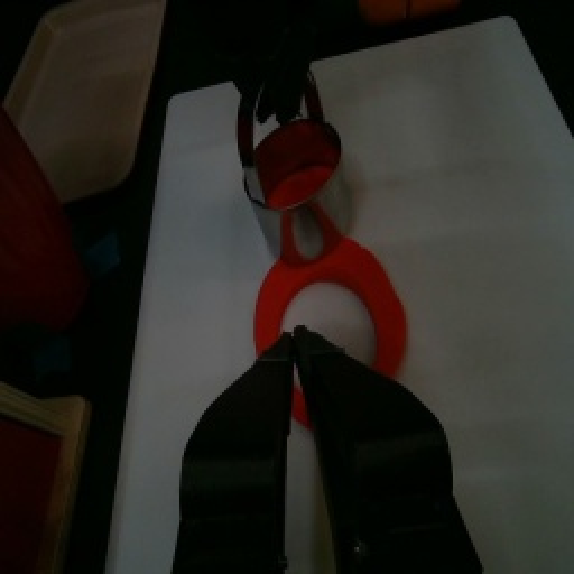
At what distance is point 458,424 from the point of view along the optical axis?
15.9 cm

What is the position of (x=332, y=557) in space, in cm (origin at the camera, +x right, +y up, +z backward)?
(2.0, -8.7, -14.9)

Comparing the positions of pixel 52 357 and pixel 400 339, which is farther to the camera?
pixel 52 357

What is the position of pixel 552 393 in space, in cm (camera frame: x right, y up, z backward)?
(12.0, -3.6, -15.7)

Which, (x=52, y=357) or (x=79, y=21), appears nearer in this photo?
(x=52, y=357)

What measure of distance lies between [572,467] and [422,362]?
66 millimetres

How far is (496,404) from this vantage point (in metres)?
0.159

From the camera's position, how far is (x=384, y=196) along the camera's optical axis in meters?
0.214

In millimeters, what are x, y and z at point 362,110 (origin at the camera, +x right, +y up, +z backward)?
(52, 93, -244)

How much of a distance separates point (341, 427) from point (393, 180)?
0.164 m

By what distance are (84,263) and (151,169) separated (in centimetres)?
7.2

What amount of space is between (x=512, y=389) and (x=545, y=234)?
7.1cm

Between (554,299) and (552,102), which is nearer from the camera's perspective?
(554,299)

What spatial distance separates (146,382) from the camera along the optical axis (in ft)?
0.652

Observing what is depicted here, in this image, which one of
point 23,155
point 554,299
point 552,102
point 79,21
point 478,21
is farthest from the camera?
point 79,21

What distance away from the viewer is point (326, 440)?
11.5 centimetres

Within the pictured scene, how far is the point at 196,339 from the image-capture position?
20.3 cm

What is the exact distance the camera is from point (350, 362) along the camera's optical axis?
0.354ft

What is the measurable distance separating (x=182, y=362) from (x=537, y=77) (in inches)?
10.27

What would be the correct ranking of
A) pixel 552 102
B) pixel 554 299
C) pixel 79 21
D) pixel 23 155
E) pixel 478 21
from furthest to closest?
pixel 79 21
pixel 478 21
pixel 552 102
pixel 23 155
pixel 554 299

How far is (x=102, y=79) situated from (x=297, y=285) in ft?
0.874

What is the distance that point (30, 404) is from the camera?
0.171 metres

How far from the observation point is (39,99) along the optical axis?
336 mm
